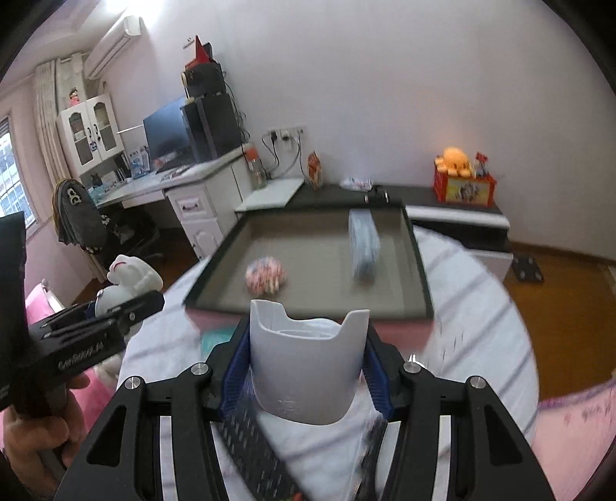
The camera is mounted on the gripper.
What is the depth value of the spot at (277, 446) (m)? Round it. 0.17 m
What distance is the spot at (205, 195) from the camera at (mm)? 1073 mm
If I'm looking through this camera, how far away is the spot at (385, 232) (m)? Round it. 0.39 m
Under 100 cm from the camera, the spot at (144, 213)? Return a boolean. false
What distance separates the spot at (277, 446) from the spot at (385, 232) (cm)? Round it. 36 cm
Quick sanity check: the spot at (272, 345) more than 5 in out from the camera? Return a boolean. false
